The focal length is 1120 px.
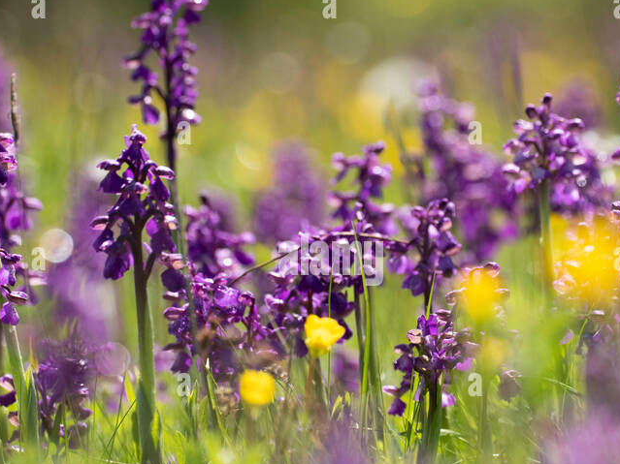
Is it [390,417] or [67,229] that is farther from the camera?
[67,229]

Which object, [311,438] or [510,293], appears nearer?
[311,438]

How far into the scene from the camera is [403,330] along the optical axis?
3834 millimetres

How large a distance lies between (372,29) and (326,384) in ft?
42.7

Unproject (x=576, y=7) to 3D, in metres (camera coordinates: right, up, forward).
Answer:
(2.90, 2.44, 12.25)

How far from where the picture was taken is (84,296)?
12.7 feet

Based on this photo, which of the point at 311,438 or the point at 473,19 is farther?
the point at 473,19

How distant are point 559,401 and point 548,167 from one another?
674 millimetres

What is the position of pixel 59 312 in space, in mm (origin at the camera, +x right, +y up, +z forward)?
(-877, -283, 3915)

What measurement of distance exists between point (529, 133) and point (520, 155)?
68 millimetres

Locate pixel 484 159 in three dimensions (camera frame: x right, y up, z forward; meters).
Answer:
(0.65, 0.27, 4.15)

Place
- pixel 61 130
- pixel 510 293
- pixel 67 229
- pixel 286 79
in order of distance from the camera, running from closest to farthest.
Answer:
1. pixel 510 293
2. pixel 67 229
3. pixel 61 130
4. pixel 286 79

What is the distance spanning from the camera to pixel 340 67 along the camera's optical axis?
11.8 metres

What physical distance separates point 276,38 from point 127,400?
10.9 meters

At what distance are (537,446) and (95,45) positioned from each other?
409cm

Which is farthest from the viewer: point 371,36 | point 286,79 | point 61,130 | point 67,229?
point 371,36

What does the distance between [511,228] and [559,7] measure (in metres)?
8.68

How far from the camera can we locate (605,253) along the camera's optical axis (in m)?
2.75

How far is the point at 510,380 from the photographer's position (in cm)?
294

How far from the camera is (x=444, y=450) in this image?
2.82 meters

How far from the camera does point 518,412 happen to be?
289 centimetres

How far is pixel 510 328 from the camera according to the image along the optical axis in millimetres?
3026

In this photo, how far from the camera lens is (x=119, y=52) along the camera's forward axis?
11.6 metres
